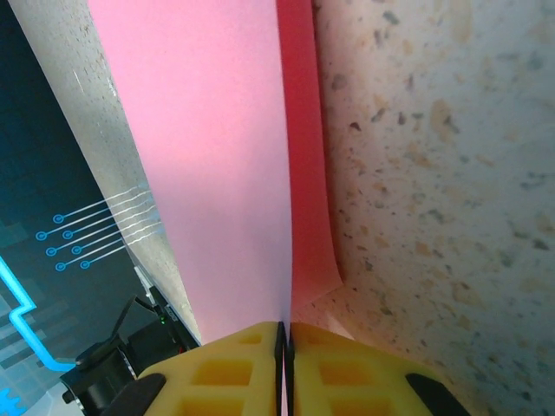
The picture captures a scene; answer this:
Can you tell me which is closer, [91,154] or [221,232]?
[221,232]

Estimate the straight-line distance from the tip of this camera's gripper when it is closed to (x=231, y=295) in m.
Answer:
0.04

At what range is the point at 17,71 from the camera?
1.828ft

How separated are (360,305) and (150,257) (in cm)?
38.9

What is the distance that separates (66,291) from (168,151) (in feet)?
2.37

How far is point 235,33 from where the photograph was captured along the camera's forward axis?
66 mm

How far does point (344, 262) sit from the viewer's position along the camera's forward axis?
3.22 inches

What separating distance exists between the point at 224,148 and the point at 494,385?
0.08m

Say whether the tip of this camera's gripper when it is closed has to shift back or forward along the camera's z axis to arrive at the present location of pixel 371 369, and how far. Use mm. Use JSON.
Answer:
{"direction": "back", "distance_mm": 28}

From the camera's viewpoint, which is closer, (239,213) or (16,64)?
(239,213)

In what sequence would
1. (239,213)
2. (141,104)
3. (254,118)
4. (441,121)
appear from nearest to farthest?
(441,121) → (254,118) → (239,213) → (141,104)

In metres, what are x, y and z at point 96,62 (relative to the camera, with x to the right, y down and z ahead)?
(-0.110, -0.090, 0.204)

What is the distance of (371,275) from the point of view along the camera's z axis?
0.07 meters

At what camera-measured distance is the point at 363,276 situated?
0.256 feet

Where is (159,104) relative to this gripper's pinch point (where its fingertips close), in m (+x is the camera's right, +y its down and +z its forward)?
(-0.039, -0.068, 0.013)

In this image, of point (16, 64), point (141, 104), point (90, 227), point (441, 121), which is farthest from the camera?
point (90, 227)

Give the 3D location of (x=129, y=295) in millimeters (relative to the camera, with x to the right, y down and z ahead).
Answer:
(-338, 191, 765)

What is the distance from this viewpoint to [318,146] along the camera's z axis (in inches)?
2.68

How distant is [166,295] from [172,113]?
1.399ft

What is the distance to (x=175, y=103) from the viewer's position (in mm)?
98

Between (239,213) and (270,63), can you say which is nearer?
(270,63)

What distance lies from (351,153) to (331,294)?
0.04 metres

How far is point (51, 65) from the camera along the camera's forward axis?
40.8 centimetres

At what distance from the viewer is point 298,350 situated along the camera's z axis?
2.80 inches

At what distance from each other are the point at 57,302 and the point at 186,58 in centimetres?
77.3

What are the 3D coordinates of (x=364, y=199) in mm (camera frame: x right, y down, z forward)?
(17, -2, 67)

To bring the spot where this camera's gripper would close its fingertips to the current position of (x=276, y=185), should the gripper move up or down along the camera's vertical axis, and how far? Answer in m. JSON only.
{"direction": "up", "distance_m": 0.040}
